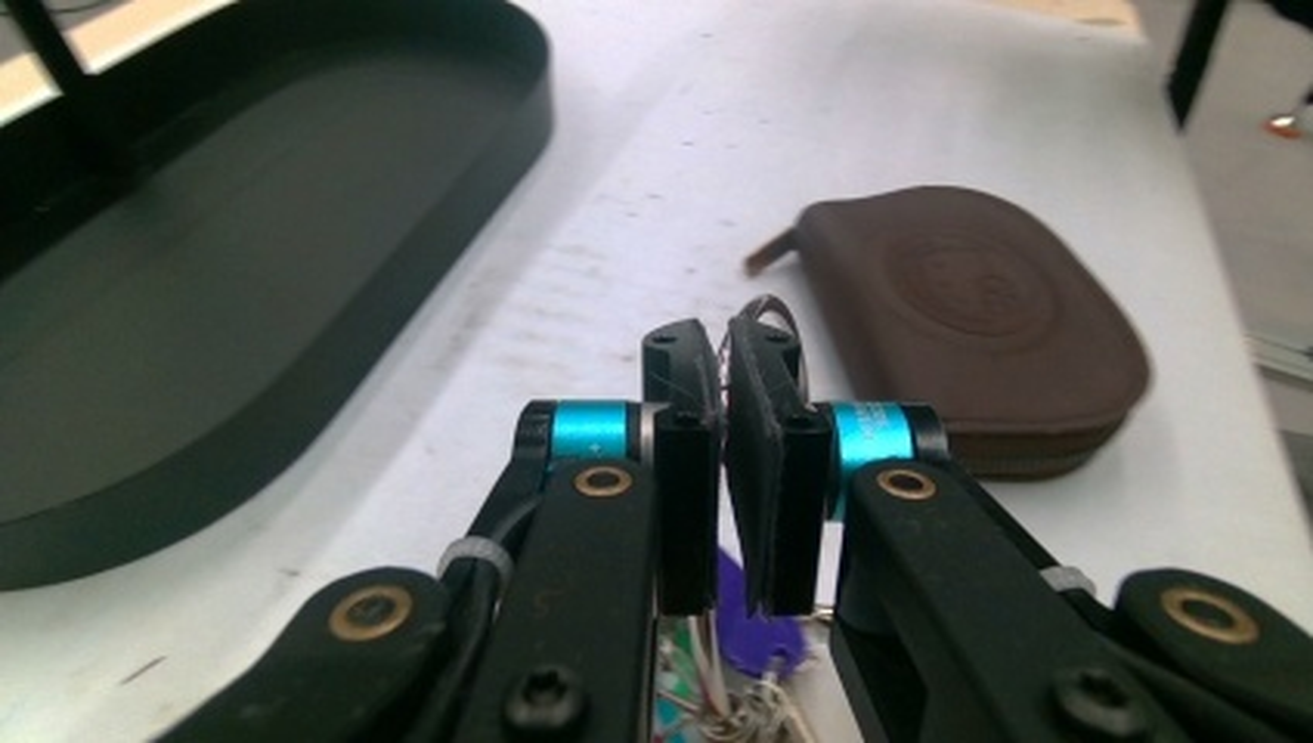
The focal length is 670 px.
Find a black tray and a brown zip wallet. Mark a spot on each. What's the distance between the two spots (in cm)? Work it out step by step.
Black tray: at (239, 221), depth ≈ 24.9 cm
Brown zip wallet: at (977, 326), depth ≈ 19.8 cm
Gap across the image ≈ 25.4 cm
Depth gap = 24.9 - 19.8 = 5.1 cm
Total distance = √(gap across the image² + depth gap²) = √(25.4² + 5.1²) = 25.9 cm
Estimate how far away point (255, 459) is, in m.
0.17
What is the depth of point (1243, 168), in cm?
152.0
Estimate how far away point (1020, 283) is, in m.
0.21
